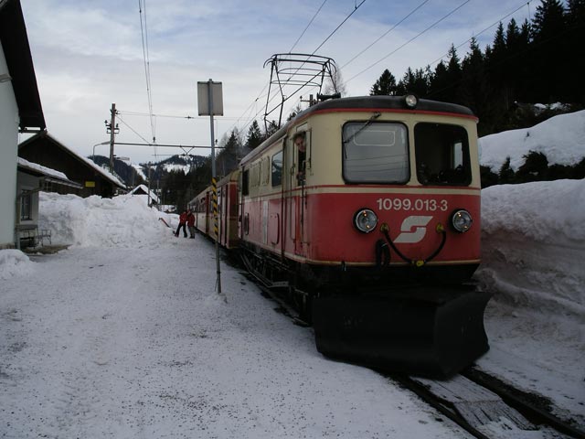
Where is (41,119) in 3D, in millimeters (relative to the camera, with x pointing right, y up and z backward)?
(-8334, 3324, -15875)

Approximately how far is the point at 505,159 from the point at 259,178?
785 centimetres

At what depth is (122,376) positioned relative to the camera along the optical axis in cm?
496

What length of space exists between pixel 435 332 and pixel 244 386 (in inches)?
81.4

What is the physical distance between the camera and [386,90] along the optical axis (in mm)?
49344

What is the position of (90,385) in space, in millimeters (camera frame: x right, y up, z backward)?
(-1977, -1627, -4688)

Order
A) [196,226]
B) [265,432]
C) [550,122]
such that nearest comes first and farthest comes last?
[265,432], [550,122], [196,226]

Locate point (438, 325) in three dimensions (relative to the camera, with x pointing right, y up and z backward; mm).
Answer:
(1551, -1123, -5086)

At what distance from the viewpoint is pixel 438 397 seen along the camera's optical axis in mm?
4617

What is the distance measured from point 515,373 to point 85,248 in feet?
58.1

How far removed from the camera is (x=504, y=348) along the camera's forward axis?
6.09 m

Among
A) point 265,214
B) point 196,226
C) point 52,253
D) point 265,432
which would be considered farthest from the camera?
point 196,226

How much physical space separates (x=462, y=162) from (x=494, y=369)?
265 centimetres

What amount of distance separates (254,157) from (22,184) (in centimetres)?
1095

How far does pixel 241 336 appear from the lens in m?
6.68

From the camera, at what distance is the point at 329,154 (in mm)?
5902

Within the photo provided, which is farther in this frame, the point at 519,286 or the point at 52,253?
the point at 52,253

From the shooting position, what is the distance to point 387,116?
6086 mm

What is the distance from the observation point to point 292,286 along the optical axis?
752 cm

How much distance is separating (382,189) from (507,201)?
3688 mm

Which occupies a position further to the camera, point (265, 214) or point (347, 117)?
point (265, 214)

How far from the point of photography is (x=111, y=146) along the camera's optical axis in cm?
3206
